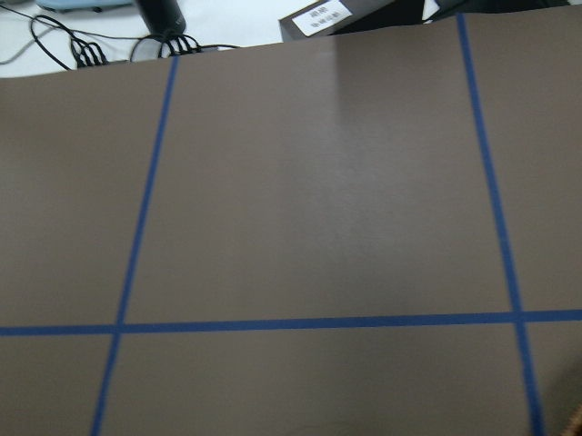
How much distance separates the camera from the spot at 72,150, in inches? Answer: About 21.2 in.
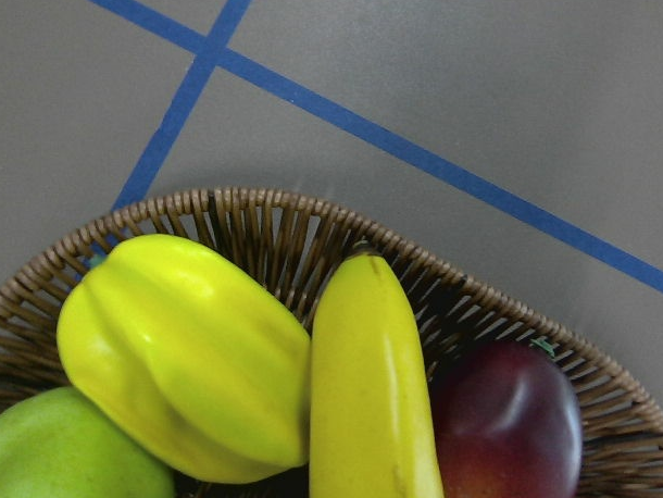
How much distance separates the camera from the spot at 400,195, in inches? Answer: About 9.2 in.
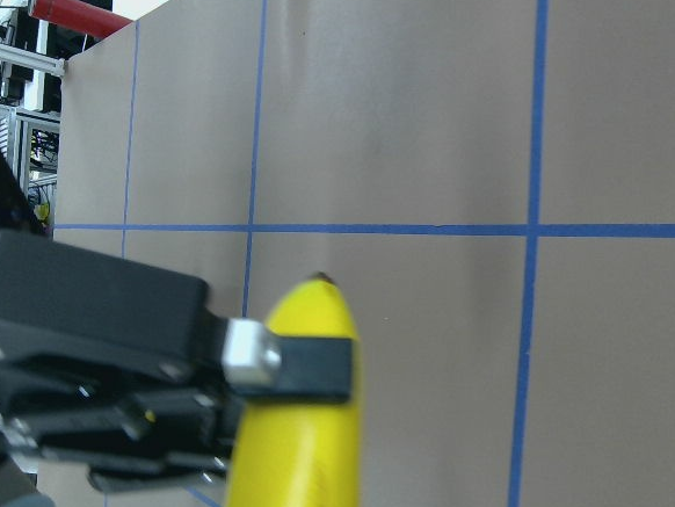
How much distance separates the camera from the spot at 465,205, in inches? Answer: About 19.9 in.
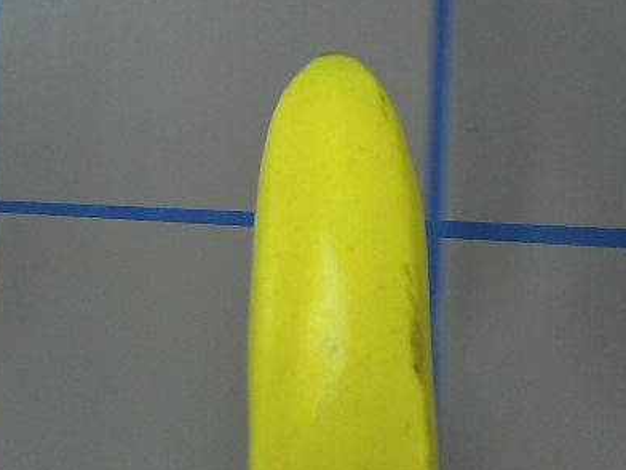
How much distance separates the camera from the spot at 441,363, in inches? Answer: About 16.4 in.
